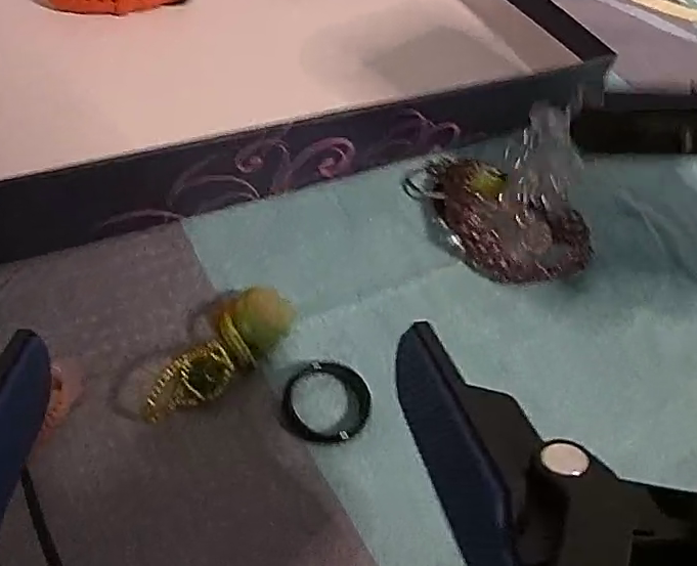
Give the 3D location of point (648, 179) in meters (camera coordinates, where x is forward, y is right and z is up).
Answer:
(0.254, 0.134, 0.039)

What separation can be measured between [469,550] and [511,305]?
115 mm

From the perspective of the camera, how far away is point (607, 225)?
0.745 ft

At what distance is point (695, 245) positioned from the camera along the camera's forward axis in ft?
0.77

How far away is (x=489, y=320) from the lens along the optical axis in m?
0.19

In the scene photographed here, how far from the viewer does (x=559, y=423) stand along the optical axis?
6.70 inches

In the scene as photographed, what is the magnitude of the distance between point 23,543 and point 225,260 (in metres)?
0.09

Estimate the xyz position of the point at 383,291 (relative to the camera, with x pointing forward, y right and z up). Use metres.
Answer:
(0.182, 0.010, -0.002)

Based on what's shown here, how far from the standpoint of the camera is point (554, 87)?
9.24 inches

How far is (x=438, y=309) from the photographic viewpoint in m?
0.18

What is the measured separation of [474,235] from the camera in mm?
199

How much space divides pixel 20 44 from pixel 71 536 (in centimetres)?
18.0

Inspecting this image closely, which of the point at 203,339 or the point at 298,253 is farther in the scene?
the point at 298,253

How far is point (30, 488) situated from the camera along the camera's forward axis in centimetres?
12.1

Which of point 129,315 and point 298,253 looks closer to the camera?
point 129,315

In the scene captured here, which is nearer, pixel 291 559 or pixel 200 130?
pixel 291 559

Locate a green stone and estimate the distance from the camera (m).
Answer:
[217,357], 0.147 m

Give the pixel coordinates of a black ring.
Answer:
[328,402]

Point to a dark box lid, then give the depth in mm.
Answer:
(217, 169), 166 mm

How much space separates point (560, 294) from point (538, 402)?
0.04 metres
